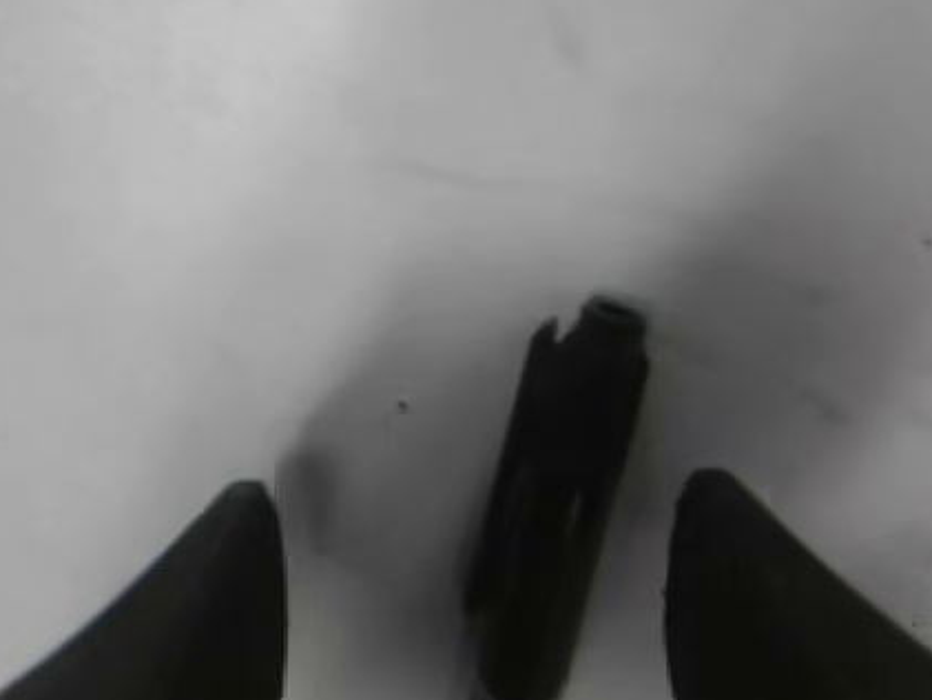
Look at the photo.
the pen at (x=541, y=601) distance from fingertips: 0.8 centimetres
